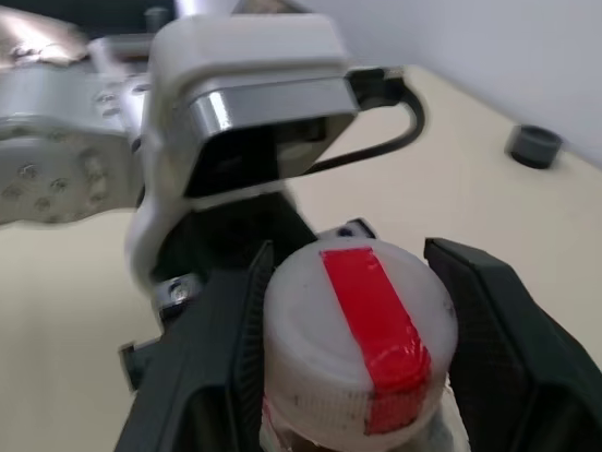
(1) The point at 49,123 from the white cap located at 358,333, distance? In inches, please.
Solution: Approximately 5.5 inches
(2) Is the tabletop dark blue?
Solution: No, it's cream.
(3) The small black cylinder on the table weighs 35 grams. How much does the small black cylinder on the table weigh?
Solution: The small black cylinder weighs 35 grams.
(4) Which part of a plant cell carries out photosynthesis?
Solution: The chloroplast.
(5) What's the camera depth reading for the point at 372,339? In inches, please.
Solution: Approximately 2.9 inches
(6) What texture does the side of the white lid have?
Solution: It has fine vertical ridges.
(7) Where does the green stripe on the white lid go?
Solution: The stripe is red, not green, and it runs across the top of the lid and down over its side.
